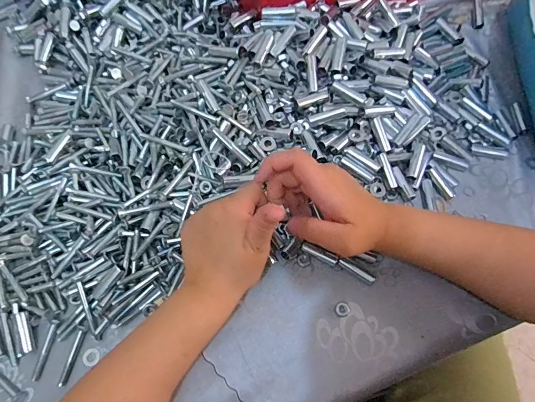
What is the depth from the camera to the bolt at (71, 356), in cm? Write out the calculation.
Opposite edges: (83, 326), (61, 387)
Actual span across the view ~ 6.2 cm
Span in the image = sqrt((83 - 61)**2 + (387 - 326)**2) = 65 px
Focal length ~ 350 px
Depth = focal length * actual span / span in the image = 350 * 6.2 / 65 = 33.4 cm
